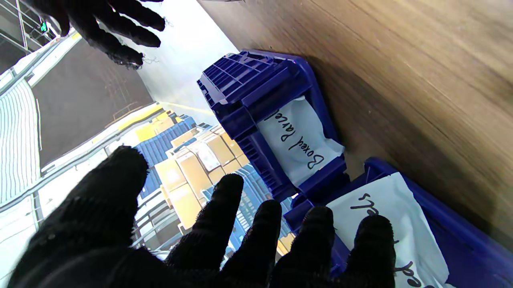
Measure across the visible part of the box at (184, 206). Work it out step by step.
Actual size: about 5.7 cm
Edge pixels: (175, 211), (197, 200)
Apparent size = sqrt((197 - 175)^2 + (211 - 200)^2) = 25 px
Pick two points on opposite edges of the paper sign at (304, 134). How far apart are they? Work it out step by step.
Actual size: about 8.4 cm
Edge pixels: (275, 156), (321, 123)
Apparent size = sqrt((321 - 275)^2 + (156 - 123)^2) = 57 px
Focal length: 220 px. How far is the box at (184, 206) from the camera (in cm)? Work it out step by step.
Depth = focal length * actual size / apparent size = 220 * 5.7 / 25 = 50.2 cm
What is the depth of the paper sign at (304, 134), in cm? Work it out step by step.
Depth = focal length * actual size / apparent size = 220 * 8.4 / 57 = 32.4 cm
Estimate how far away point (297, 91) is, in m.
0.285
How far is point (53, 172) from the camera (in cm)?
64.3
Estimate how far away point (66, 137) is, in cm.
69.9
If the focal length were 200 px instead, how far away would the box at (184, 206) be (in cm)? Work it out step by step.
Depth = focal length * actual size / apparent size = 200 * 5.7 / 25 = 45.6 cm
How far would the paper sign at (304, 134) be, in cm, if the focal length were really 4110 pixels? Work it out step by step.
Depth = focal length * actual size / apparent size = 4110 * 8.4 / 57 = 605.7 cm
